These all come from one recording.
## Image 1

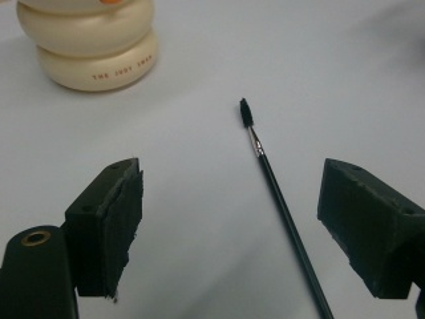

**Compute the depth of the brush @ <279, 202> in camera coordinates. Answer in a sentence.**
It's 18.9 cm away.

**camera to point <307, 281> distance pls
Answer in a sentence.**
I'd estimate 16.3 cm.

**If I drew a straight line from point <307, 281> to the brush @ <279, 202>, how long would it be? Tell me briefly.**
approx 4.9 cm

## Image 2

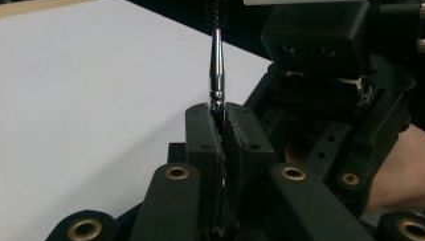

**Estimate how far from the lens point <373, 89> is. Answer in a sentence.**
That's 14.5 cm.

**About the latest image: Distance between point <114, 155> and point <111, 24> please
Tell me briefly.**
About 29.2 cm apart.

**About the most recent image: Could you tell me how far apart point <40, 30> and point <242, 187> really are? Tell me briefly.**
Close to 43.4 cm.

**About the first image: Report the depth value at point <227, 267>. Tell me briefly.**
Roughly 16.4 cm from the viewpoint.

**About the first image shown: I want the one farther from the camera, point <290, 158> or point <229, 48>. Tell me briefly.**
Point <229, 48>, I'd say.

